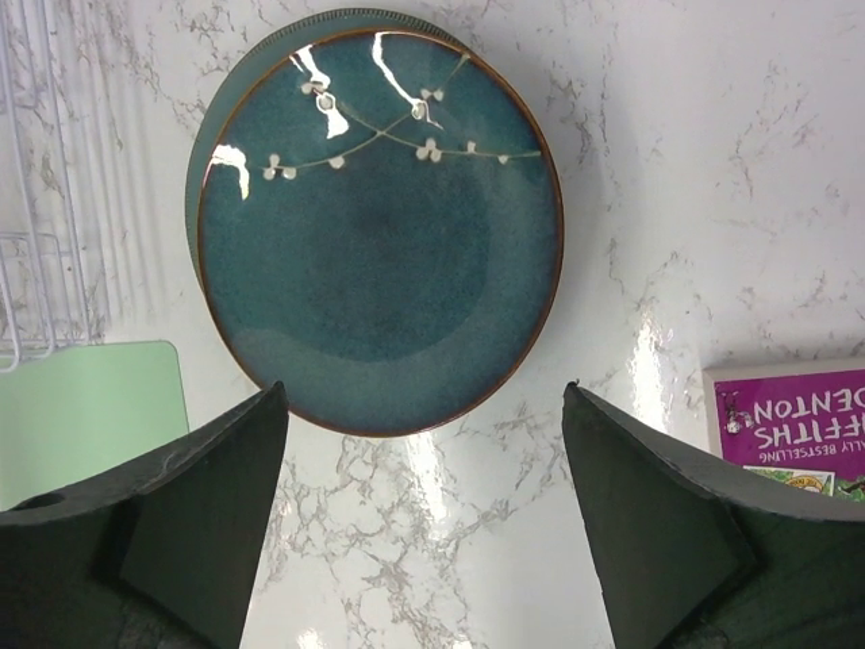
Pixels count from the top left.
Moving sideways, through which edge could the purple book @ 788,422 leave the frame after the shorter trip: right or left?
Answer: Right.
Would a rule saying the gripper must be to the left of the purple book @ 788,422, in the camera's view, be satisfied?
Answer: Yes.
